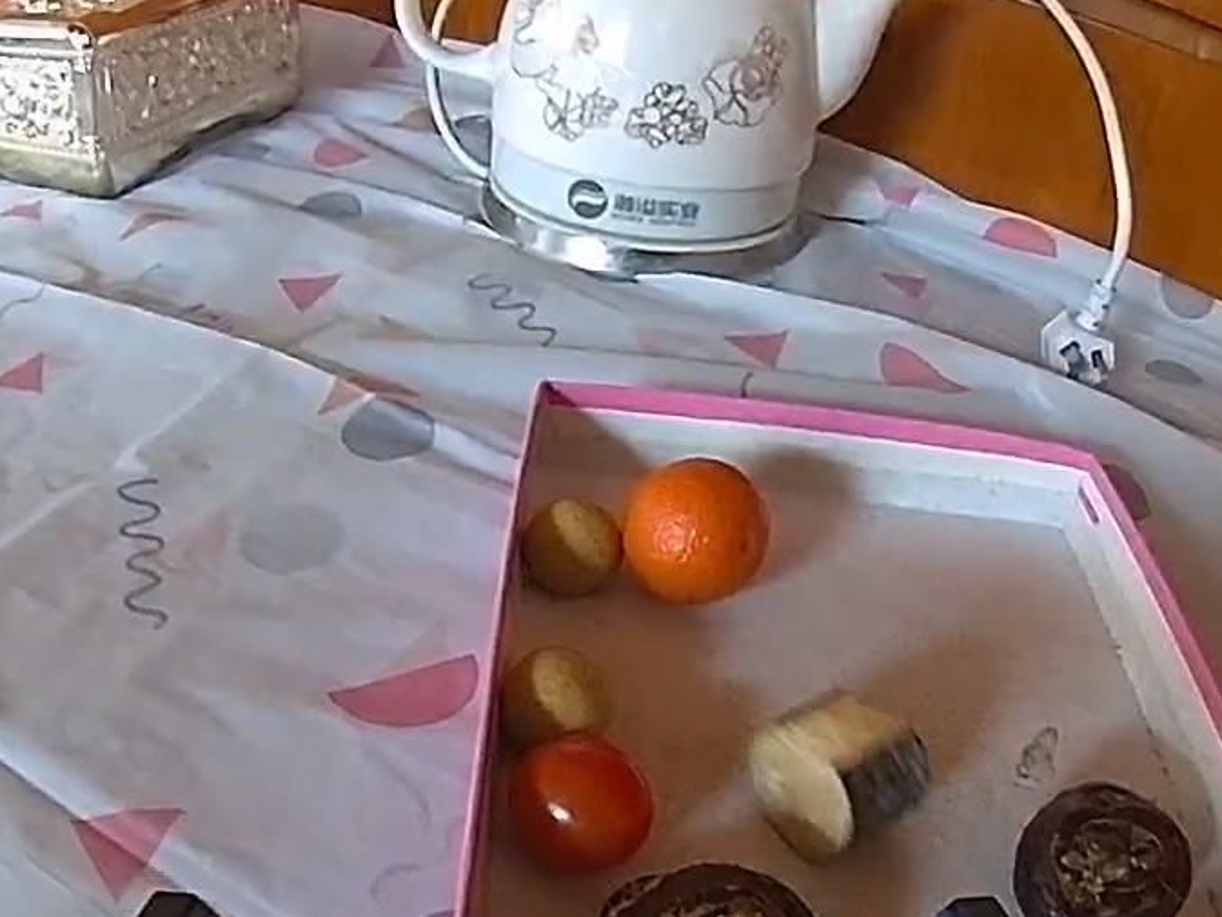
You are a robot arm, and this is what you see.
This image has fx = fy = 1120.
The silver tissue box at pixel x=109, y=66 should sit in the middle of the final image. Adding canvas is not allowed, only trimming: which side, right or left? Right
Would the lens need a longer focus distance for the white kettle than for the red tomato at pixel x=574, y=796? Yes
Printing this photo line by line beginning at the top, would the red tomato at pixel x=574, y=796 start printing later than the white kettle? Yes
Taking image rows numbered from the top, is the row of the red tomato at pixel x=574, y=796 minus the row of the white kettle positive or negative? Positive
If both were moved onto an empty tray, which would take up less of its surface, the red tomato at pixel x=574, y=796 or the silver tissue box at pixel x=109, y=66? The red tomato
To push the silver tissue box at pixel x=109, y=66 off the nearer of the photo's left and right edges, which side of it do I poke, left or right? Right
